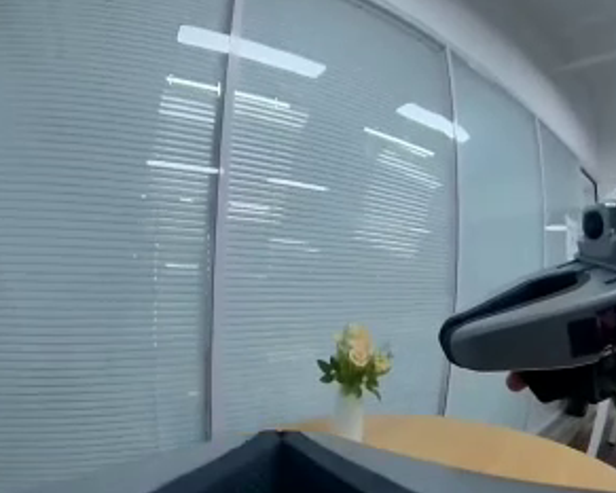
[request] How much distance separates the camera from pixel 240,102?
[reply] About 948 mm from the camera.
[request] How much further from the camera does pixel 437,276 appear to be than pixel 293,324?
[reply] Roughly 358 mm.
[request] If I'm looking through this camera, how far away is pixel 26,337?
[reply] Roughly 613 mm.
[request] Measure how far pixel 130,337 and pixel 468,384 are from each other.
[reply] About 1537 mm.
